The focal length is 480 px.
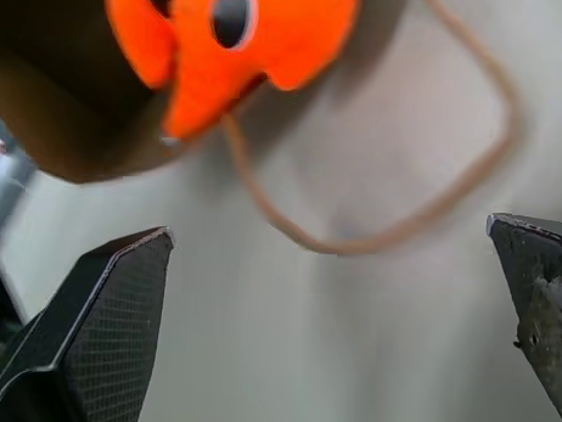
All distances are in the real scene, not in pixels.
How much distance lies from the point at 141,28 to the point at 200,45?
23mm

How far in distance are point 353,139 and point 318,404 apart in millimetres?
89

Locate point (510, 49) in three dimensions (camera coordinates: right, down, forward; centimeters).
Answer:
(6.7, -4.7, 13.7)

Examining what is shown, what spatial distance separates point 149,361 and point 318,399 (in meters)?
0.071

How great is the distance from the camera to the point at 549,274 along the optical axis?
0.259 feet

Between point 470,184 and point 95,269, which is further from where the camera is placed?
point 470,184

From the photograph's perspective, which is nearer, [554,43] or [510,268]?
[510,268]

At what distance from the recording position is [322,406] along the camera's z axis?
0.459 feet

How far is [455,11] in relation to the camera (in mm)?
158

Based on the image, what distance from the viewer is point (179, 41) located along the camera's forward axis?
0.171 m

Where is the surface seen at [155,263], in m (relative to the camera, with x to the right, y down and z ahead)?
(-0.025, 0.010, 0.096)

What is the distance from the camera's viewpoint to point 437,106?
0.149 meters

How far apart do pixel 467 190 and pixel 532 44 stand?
1.83 inches

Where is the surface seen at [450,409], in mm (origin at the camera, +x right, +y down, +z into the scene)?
(40, 47, 113)

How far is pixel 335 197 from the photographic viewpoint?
0.550 feet

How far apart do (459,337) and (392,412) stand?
0.026 m

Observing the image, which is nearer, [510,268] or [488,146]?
[510,268]

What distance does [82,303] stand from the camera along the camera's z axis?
69mm

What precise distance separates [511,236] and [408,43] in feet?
0.336

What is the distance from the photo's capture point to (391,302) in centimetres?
13.6

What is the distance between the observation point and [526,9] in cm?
13.8
